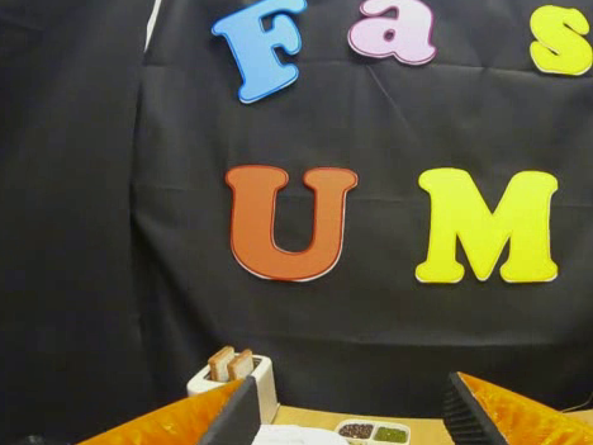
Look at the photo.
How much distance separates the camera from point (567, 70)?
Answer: It's roughly 74.0 centimetres from the lens.
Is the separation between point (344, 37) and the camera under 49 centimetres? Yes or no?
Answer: no
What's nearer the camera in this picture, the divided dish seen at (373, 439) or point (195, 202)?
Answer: Closer: the divided dish seen at (373, 439)
